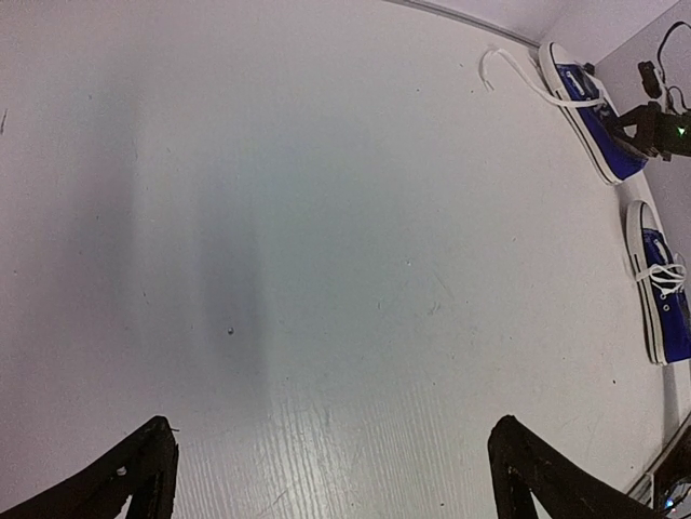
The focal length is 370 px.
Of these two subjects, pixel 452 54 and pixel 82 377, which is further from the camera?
pixel 452 54

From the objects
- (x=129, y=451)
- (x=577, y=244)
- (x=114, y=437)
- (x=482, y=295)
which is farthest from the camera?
(x=577, y=244)

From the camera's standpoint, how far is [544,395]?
30.4 centimetres

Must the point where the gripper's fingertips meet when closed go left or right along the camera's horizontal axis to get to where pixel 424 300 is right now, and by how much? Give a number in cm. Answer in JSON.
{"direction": "right", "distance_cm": 7.0}

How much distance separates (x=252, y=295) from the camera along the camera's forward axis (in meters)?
0.242

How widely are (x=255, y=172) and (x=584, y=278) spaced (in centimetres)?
38.4

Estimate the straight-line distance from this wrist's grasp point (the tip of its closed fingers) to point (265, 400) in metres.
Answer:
0.147

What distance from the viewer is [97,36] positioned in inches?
9.96

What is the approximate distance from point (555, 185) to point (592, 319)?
17.0 cm

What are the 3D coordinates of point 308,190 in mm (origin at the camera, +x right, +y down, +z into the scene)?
(-21, -47, 278)

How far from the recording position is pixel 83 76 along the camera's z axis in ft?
0.786

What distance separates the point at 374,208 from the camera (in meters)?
0.294

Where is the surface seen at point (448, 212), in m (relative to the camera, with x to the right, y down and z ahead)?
(0.101, -0.036, 0.320)

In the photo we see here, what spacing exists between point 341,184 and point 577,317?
0.987ft

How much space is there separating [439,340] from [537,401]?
0.135 metres

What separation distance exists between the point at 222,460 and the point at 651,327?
1.863 feet

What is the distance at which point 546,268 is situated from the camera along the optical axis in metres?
0.349

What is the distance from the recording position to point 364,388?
0.249 m

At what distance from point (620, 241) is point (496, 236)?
27.8 cm

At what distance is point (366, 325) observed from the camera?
0.263 meters

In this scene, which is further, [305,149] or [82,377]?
[305,149]

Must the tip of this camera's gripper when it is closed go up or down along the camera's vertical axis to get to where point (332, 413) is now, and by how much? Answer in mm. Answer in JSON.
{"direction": "down", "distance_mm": 59}

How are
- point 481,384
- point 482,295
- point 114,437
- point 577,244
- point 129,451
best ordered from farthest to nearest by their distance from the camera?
point 577,244, point 482,295, point 481,384, point 114,437, point 129,451

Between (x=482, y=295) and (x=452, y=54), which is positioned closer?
(x=482, y=295)

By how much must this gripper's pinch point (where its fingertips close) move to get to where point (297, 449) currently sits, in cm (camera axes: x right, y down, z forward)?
(-2.6, 8.0, 12.8)

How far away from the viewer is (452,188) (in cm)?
33.0

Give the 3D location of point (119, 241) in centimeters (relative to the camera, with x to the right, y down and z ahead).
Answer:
(-14.7, -0.7, 22.0)
